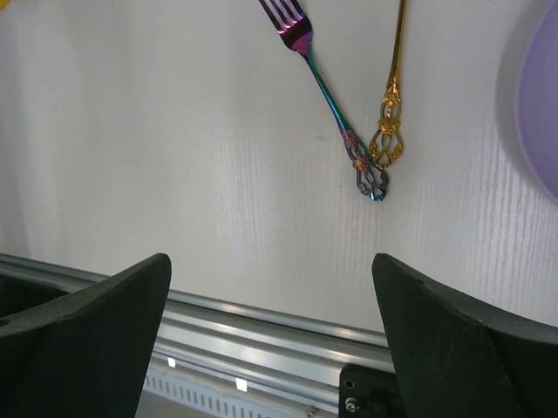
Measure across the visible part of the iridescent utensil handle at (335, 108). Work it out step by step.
True size ≈ 13.4 cm
Edge pixels: (307, 51), (381, 199)
Size in pixels = sqrt((381 - 307)^2 + (199 - 51)^2) = 165 px
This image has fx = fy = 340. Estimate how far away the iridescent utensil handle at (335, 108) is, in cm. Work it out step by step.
Depth = focal length * true size / size in pixels = 340 * 13.4 / 165 = 27.6 cm
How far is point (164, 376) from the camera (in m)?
0.43
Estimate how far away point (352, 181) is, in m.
0.29
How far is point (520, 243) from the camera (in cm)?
24.6
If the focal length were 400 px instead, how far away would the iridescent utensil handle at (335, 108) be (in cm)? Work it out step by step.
Depth = focal length * true size / size in pixels = 400 * 13.4 / 165 = 32.5 cm
